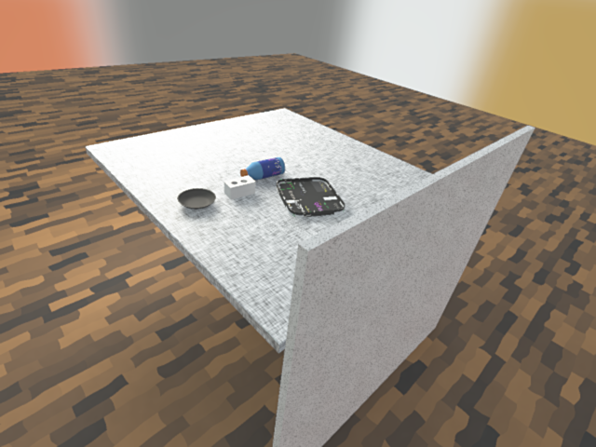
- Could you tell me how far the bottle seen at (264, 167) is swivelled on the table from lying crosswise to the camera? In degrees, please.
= 36
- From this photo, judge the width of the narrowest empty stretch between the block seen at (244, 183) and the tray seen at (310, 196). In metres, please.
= 0.07
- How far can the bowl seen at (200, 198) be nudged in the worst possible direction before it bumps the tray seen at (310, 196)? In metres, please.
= 0.19
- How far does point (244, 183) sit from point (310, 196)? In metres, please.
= 0.21
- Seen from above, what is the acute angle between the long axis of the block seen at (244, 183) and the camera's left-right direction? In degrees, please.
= 36
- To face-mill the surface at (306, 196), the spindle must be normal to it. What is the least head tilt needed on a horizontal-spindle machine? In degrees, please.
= 90
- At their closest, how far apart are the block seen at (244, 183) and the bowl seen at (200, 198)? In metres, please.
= 0.04
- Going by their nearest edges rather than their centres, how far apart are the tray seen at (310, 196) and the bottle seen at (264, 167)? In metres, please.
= 0.03
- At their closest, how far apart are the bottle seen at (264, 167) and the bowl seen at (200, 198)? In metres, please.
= 0.13
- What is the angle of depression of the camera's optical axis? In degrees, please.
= 35
